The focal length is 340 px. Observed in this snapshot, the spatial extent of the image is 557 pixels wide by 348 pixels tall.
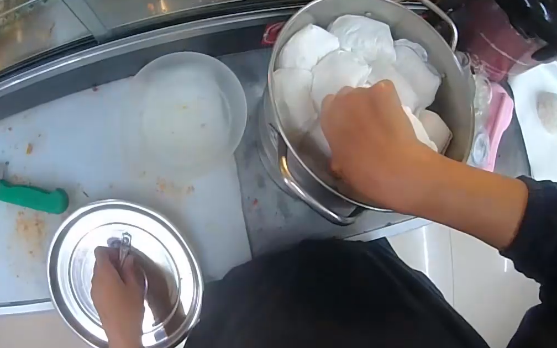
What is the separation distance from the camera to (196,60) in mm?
403

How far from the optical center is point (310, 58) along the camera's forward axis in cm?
33.2

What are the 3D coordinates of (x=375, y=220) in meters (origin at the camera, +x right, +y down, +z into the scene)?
(0.142, 0.066, 0.482)

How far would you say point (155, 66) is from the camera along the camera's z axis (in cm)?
39.0

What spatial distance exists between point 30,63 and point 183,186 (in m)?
0.25

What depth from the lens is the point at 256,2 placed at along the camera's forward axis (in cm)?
33.2

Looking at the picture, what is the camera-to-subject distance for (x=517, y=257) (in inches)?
8.28

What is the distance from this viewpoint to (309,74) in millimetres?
333

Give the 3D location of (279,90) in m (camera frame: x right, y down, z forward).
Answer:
(0.002, -0.080, 0.322)

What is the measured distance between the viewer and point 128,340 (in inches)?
12.42

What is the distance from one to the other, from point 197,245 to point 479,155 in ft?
1.37

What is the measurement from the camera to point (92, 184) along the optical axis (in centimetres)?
41.1

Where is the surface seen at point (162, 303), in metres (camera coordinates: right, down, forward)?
(-0.155, 0.175, 0.420)

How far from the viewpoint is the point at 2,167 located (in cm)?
38.6

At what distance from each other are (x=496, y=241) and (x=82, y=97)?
0.51 m

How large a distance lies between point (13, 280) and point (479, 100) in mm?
757

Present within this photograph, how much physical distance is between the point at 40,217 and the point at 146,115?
8.49 inches
